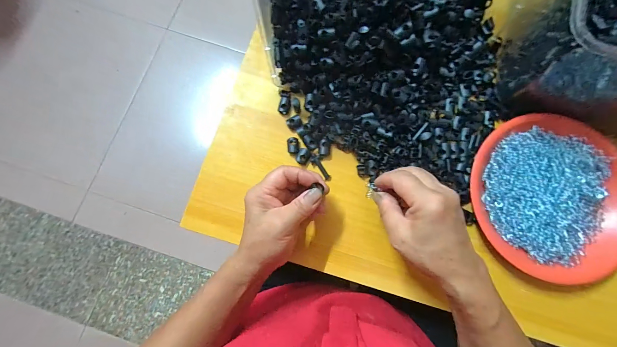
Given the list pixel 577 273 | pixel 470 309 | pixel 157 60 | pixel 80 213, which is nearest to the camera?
pixel 470 309

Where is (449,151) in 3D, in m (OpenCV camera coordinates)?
(0.177, -0.028, 0.335)

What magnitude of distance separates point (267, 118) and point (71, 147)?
1.492 m

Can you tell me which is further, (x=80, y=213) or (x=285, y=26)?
(x=80, y=213)

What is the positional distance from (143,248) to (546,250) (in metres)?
0.923

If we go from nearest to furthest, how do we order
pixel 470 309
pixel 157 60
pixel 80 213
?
pixel 470 309 < pixel 80 213 < pixel 157 60

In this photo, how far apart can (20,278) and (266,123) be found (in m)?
0.971

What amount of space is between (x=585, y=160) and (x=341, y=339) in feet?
1.136

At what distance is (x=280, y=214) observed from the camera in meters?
0.256

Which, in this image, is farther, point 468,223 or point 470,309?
point 468,223

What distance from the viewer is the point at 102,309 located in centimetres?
76.9

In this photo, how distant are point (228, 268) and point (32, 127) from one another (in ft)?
4.552

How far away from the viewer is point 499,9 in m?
0.393

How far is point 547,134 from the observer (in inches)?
12.93

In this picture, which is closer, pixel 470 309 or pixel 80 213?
pixel 470 309

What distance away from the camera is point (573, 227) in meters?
0.312

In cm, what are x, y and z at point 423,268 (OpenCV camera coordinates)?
(10.1, 8.4, 23.5)

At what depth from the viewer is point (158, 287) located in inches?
30.98

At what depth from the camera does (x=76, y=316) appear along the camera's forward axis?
770 millimetres

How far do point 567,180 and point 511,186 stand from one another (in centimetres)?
6.1

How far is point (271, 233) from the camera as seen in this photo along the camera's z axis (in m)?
0.249

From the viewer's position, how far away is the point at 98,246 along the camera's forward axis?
31.47 inches

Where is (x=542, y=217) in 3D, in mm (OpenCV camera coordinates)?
(264, 50, 301)
